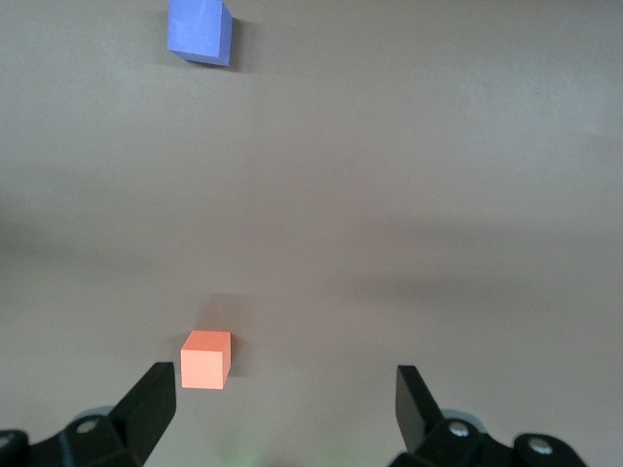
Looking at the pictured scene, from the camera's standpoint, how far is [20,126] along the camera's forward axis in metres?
0.507

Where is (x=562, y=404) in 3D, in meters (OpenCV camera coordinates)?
(0.428, 0.292, 0.644)

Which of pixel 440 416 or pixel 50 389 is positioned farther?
pixel 50 389

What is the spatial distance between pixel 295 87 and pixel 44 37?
0.327 m

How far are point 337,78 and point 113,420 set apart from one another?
1.574 ft

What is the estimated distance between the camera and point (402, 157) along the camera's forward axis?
0.530 meters

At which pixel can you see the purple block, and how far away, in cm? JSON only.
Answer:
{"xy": [200, 29], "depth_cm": 42.8}

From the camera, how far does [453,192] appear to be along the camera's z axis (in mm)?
545

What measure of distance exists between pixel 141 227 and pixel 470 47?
1.705ft

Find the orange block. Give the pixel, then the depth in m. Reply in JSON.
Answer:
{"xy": [206, 360], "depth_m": 0.542}

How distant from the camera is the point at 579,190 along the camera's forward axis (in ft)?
1.798

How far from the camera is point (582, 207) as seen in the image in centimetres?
55.5

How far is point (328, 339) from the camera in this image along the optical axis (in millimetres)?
601

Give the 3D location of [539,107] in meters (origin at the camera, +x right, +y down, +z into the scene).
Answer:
(0.313, -0.177, 0.517)

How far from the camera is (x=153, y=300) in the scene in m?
0.577

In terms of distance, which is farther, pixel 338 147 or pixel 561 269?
pixel 561 269

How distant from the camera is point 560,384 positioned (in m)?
0.633

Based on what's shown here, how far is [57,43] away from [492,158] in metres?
0.602

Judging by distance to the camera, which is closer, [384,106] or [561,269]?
[384,106]
